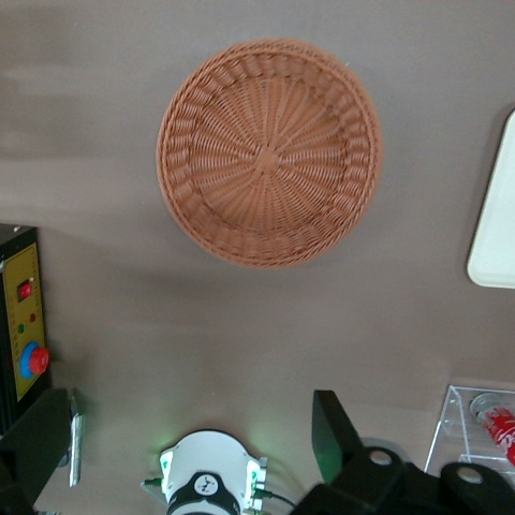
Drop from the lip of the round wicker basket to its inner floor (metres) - 0.049m
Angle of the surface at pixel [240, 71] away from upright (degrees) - 36°
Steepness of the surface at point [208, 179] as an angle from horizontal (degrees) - 4°
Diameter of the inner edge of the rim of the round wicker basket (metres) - 0.277m
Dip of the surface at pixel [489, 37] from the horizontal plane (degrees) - 0°
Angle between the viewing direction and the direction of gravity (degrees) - 19°
